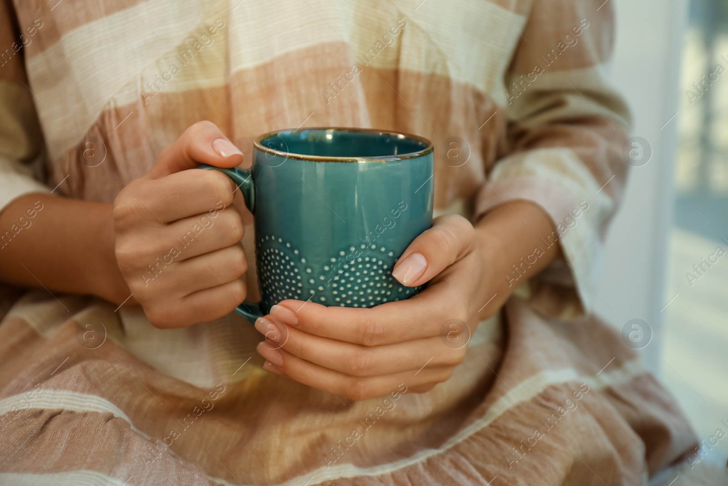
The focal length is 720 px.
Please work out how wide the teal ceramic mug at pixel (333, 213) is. ~3.8 inches
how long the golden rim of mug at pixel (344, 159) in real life ~3.3 inches
